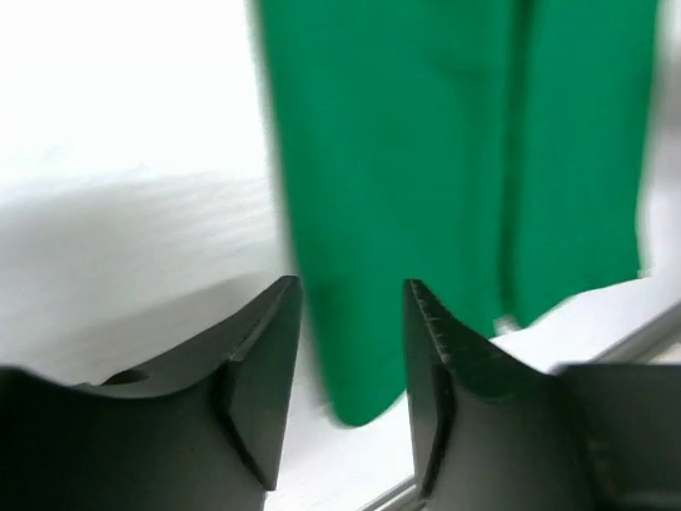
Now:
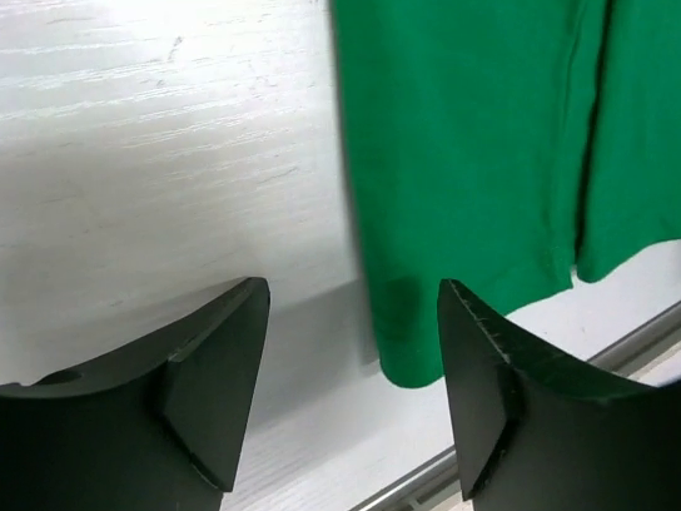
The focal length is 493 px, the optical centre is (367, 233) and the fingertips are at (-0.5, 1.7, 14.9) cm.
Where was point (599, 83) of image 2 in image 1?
[511, 160]
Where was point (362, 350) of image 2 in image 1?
[311, 393]
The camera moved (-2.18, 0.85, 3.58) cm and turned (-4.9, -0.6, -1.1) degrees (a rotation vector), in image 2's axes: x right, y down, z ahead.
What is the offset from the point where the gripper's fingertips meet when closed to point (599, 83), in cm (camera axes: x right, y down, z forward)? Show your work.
In image 1: (511, 160)
Lens distortion: small
With the camera's turn undone = (511, 160) rotated by (4.9, 0.6, 1.1) degrees = (521, 119)
Disparity in x = 521 - 599 = -78 px
Pixels from centre = 521 - 367 = 154 px
Depth = (focal length * move right - pixels from centre * move ahead) / disparity = (493 * (-2.18) - 154 * 3.58) / (-78) = (-1074.74 - 551.32) / (-78) = -1626.06 / (-78) = 20.8 cm
Right of the camera = (x - centre x) * depth / focal length = (599 - 367) * 20.8 / 493 = 9.8 cm
Down from the camera = (y - centre y) * depth / focal length = (83 - 233) * 20.8 / 493 = -6.3 cm
From the fingertips = (right, down, depth) - fingertips = (9.8, -6.3, 20.8) - (-0.5, 1.7, 14.9) = (10.3, -8.0, 5.9) cm
Is that point where the fingertips would close? no
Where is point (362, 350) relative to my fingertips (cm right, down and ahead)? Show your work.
In image 1: (311, 393)
Lens distortion: small
With the camera's turn undone = (311, 393) rotated by (4.9, 0.6, 1.1) degrees = (315, 346)
Disparity in x = 315 - 362 = -47 px
Pixels from centre = 315 - 367 = -52 px
Depth = (focal length * move right - pixels from centre * move ahead) / disparity = (493 * (-2.18) - (-52) * 3.58) / (-47) = (-1074.74 - (-186.16)) / (-47) = -888.58 / (-47) = 18.9 cm
Right of the camera = (x - centre x) * depth / focal length = (362 - 367) * 18.9 / 493 = -0.2 cm
Down from the camera = (y - centre y) * depth / focal length = (350 - 233) * 18.9 / 493 = 4.5 cm
From the fingertips = (right, down, depth) - fingertips = (-0.2, 4.5, 18.9) - (-0.5, 1.7, 14.9) = (0.3, 2.8, 4.0) cm
Is that point where the fingertips would close? no
